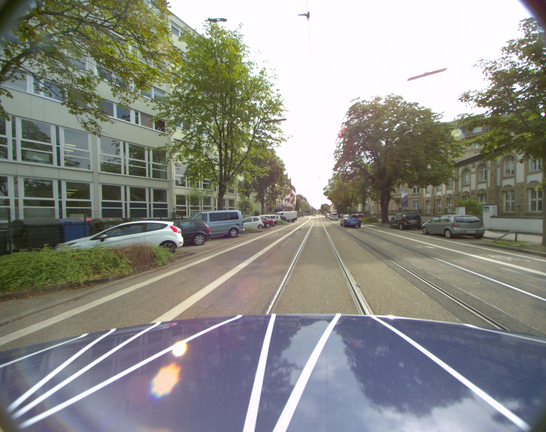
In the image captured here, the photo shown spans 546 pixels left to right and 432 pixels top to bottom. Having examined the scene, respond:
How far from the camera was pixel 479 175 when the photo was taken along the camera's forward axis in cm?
2292

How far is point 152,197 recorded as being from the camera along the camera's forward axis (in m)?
17.8

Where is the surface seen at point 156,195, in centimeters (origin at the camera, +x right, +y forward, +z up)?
(-1265, 2068, 247)

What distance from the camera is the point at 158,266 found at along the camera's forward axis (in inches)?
236

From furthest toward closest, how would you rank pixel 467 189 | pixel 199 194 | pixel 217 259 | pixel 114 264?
1. pixel 467 189
2. pixel 199 194
3. pixel 217 259
4. pixel 114 264

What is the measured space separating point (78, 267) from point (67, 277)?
18.3 inches

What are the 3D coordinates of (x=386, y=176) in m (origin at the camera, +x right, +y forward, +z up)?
(14.24, 24.36, 5.33)

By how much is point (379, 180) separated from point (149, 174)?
85.9 feet

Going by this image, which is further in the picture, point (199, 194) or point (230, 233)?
point (199, 194)

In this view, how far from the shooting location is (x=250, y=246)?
10.4 m

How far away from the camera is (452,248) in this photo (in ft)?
29.2

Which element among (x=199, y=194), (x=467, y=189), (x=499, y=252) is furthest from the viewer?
(x=467, y=189)

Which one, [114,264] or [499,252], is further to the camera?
[499,252]

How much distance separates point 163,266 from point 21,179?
562 inches

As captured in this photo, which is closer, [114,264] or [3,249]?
[114,264]

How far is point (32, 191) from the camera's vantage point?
50.9 ft

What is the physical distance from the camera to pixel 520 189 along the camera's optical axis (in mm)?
18132

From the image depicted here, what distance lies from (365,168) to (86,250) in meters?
29.4

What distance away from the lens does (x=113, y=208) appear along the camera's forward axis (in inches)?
615

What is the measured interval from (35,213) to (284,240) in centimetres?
1634

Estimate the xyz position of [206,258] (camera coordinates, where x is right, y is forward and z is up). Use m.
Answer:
(-2.74, 7.84, -1.64)

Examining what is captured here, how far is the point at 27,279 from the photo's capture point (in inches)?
159

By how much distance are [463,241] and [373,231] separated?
20.4 feet
